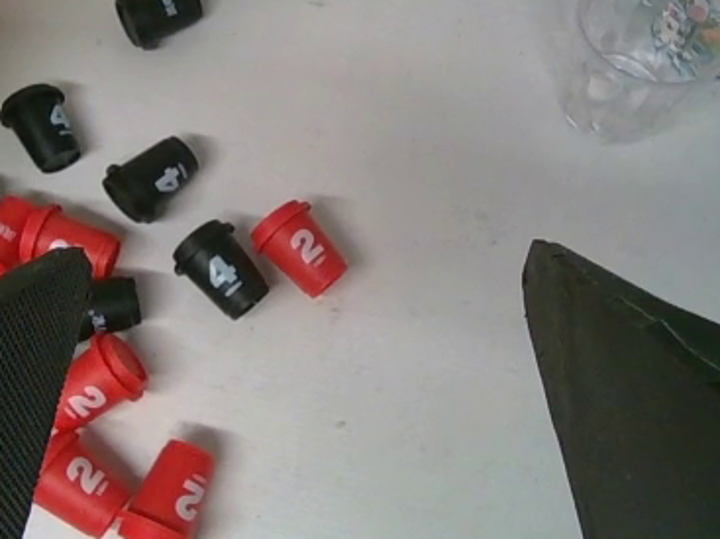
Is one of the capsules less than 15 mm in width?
no
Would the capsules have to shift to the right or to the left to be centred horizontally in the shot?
right
